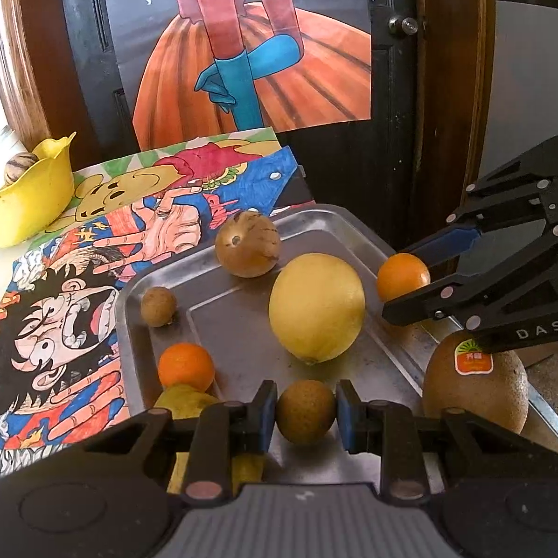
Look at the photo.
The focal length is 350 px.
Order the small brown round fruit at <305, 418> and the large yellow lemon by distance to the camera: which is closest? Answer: the small brown round fruit
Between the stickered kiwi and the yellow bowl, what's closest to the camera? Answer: the stickered kiwi
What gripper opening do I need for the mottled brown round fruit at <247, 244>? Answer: 4.8 centimeters
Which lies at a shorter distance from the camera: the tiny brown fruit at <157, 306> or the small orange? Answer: the small orange
